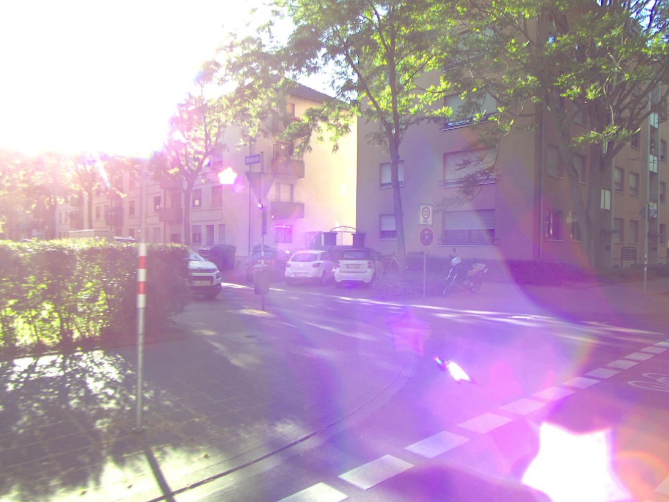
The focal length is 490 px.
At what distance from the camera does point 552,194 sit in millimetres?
23021

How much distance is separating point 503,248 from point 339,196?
17.2 meters

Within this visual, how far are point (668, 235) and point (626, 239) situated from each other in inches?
364

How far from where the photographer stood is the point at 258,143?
3279 centimetres

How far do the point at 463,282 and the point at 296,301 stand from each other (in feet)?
19.6

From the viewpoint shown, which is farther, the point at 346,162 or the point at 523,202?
the point at 346,162

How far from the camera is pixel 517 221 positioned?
890 inches

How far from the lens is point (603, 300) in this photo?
14.4 metres

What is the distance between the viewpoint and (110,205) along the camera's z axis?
53.9m

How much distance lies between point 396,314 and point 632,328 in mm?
4449

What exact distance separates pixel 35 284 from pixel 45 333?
0.69 m

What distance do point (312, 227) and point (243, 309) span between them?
25521 mm

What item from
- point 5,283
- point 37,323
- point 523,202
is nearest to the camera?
point 5,283

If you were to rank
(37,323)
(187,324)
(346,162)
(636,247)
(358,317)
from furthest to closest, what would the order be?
1. (346,162)
2. (636,247)
3. (358,317)
4. (187,324)
5. (37,323)

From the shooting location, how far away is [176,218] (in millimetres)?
40286

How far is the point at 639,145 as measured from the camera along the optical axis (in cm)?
3126

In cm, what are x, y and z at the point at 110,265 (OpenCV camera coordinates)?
(-322, 20, 690)

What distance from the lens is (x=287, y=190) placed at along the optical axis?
3474 cm

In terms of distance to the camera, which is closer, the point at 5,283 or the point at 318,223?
the point at 5,283

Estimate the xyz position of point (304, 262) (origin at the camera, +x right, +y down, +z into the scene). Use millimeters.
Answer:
(-1249, 463, 20030)

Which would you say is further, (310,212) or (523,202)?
(310,212)

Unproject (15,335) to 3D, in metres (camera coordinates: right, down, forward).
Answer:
(-4.30, 1.09, 6.42)

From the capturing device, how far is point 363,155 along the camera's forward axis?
96.4ft
